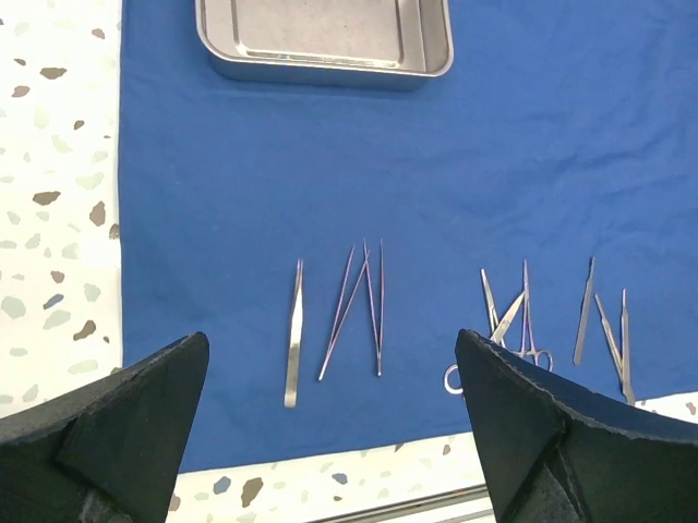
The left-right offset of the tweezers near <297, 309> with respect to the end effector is 1.7 inches to the left.
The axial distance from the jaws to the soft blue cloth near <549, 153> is 13.5 inches.
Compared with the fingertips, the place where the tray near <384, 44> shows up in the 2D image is higher.
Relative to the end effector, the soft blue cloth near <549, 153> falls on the right.
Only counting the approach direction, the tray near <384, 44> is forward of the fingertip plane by 15.3 inches.
